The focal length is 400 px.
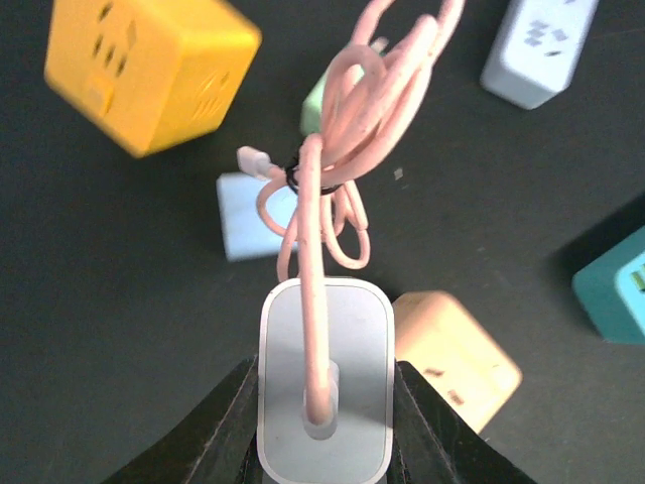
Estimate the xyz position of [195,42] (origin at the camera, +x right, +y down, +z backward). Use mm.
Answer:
(-49, -77, -150)

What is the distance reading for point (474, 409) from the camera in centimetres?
16.6

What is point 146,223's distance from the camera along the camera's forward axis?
0.696 feet

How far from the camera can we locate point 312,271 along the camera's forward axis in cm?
8.1

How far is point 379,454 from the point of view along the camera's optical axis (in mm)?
82

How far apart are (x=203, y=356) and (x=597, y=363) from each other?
23.3cm

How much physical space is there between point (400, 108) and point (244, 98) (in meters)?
0.17

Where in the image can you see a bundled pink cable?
[343, 131]

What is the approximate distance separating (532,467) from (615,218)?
164mm

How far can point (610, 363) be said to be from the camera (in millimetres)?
240

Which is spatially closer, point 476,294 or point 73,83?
point 73,83

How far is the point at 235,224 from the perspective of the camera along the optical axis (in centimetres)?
19.1

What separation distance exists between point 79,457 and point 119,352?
0.05 metres

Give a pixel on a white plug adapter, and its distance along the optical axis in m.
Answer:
(325, 353), 0.080 m

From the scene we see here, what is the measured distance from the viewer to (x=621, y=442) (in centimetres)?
23.4

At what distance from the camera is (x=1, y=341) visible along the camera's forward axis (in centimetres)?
19.4

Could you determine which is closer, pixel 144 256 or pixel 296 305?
pixel 296 305

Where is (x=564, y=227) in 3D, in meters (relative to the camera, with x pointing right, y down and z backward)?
(0.153, -0.011, -0.249)
